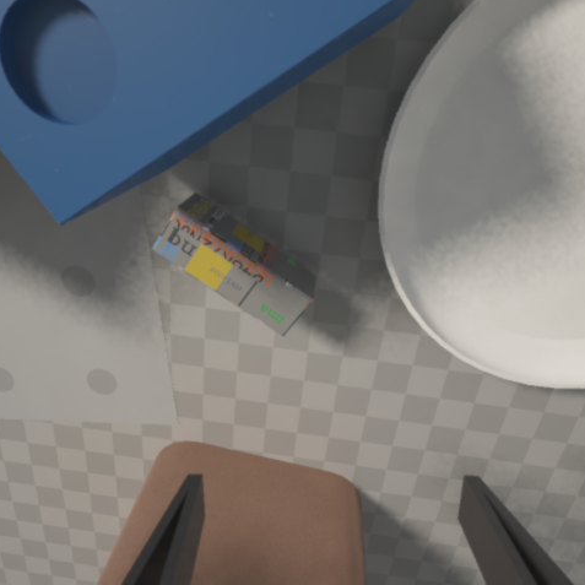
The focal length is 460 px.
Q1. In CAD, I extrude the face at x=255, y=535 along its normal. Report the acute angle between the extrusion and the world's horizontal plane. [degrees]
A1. 0

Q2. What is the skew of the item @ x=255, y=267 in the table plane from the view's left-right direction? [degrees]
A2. 35

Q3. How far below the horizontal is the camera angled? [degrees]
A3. 65

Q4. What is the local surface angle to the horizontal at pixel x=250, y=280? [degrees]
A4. 0

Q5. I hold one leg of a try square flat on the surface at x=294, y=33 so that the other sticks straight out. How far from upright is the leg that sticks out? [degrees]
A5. 0

